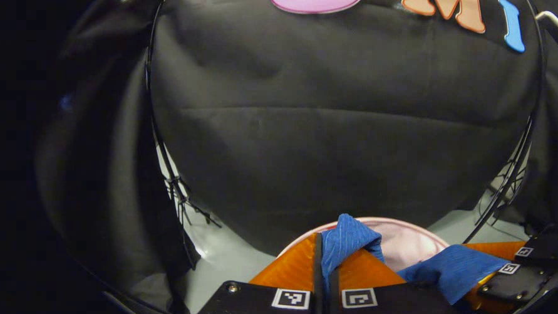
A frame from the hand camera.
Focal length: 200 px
What's the depth of the spot at column 308, row 55 in this frame?

Approx. 40.5 centimeters.

Tell me the distance from the viewpoint to the spot at column 209, row 269.

Approx. 72.4 centimeters.

Depth estimate for the spot at column 292, row 279, please.

Approx. 9.0 centimeters.

